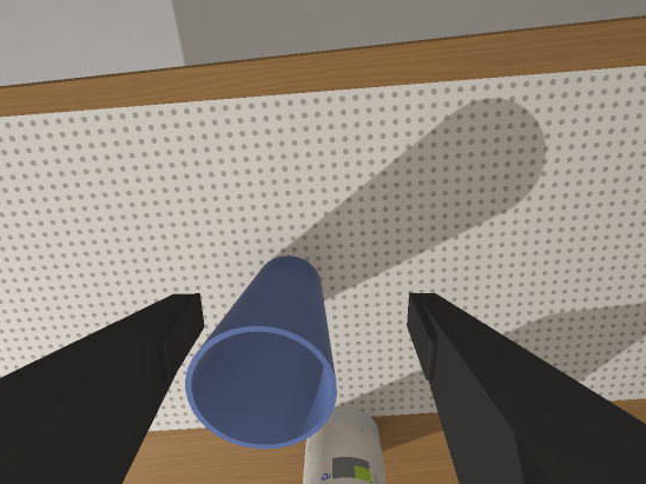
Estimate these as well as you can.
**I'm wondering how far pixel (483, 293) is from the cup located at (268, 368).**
Around 17.7 cm.

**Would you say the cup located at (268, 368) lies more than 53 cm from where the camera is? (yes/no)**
No.

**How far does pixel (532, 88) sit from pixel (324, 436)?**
Around 31.1 cm.

